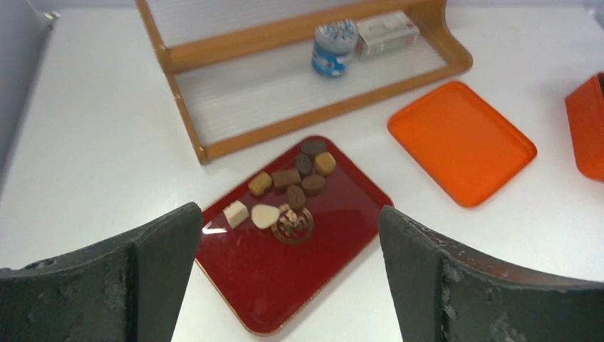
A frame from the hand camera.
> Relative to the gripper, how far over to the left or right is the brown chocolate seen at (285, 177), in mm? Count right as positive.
-16
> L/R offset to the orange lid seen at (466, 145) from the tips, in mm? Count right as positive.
+268
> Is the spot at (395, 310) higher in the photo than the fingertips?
no
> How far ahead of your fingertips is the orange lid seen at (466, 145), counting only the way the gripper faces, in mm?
264
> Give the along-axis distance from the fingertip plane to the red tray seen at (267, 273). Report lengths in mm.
59
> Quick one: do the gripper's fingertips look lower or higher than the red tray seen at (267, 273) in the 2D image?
higher
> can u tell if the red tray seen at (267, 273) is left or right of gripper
left
